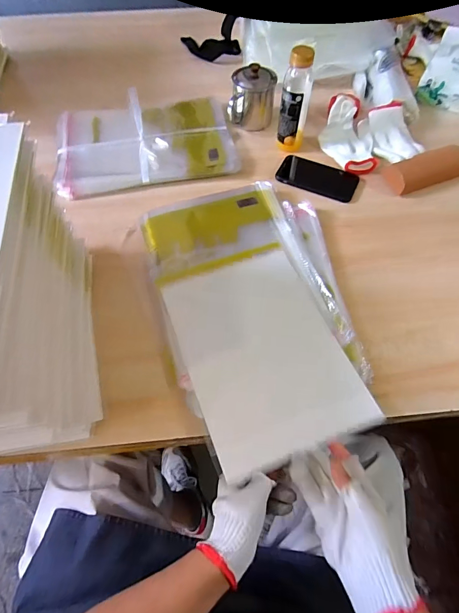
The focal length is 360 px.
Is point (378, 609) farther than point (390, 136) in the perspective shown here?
No

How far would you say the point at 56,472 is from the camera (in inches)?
21.90

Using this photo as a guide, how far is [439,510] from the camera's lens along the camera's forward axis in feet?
3.383

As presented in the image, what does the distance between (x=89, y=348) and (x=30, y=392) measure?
0.170m

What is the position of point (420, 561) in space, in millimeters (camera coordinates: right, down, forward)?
(544, 726, 1029)

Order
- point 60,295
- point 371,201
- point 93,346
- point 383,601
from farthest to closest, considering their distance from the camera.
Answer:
point 371,201
point 93,346
point 60,295
point 383,601

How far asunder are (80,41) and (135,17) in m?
0.176

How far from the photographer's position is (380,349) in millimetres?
529

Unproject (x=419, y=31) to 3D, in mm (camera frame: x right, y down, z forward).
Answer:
(451, -653, 860)

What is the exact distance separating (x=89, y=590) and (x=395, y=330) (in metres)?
0.530

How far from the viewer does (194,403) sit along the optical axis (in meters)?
0.479

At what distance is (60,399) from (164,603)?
0.223m

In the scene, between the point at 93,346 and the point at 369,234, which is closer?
the point at 93,346

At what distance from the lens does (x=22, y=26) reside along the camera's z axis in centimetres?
88.3

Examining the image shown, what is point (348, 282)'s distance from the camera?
58.6cm

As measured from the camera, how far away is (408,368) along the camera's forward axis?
0.513 m

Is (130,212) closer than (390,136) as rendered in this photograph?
Yes

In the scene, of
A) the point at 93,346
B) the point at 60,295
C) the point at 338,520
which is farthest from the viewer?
the point at 93,346

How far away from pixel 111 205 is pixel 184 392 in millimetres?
371

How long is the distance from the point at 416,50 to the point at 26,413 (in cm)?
105.5

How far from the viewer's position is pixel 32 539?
1.742ft

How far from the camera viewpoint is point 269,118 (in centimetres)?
77.1

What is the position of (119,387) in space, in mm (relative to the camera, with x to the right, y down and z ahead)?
(-150, 110, 490)
